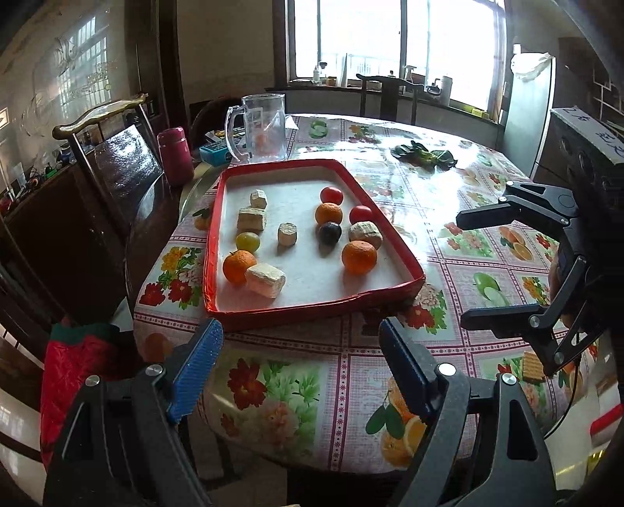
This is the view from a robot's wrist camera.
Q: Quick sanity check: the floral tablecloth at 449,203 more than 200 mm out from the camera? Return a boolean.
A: true
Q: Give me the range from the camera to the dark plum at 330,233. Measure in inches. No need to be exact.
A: approx. 11 in
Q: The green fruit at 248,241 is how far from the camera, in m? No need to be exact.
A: approx. 0.26 m
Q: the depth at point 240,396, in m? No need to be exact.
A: approx. 0.17 m
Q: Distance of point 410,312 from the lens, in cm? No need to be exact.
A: approx. 22 cm
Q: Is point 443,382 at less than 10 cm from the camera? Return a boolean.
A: true
